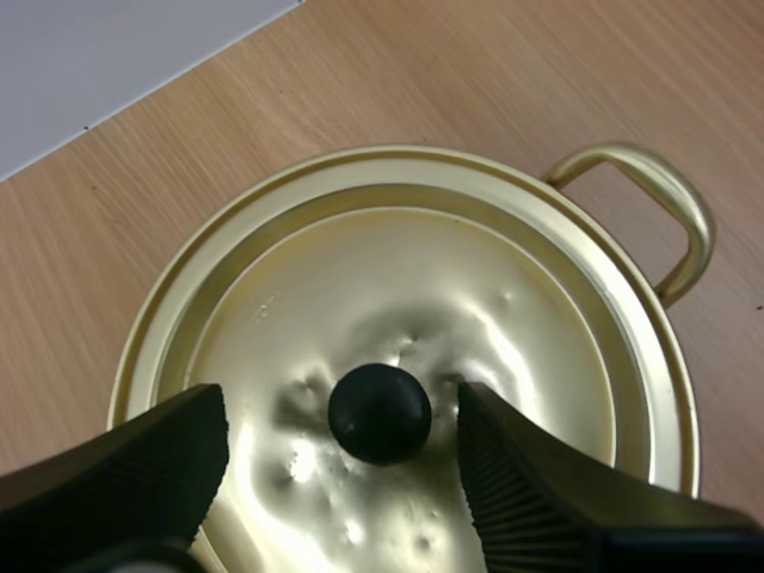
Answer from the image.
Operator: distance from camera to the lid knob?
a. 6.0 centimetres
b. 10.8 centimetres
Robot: b
